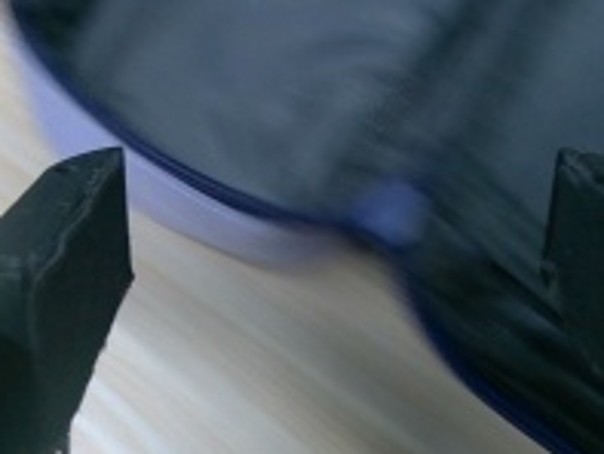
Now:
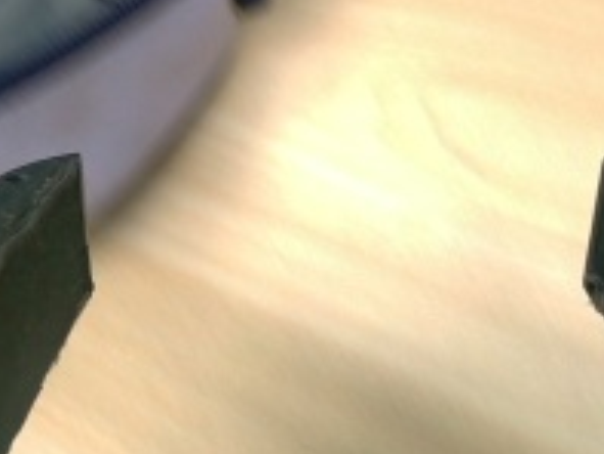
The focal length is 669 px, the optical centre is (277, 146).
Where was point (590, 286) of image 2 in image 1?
on the gripper
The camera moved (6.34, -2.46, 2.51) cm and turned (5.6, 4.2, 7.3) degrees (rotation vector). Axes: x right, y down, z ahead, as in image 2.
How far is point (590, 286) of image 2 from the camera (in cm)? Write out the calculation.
Same point in image 1: it moves with the camera, so can't triangulate
Estimated depth ≈ 9.2 cm
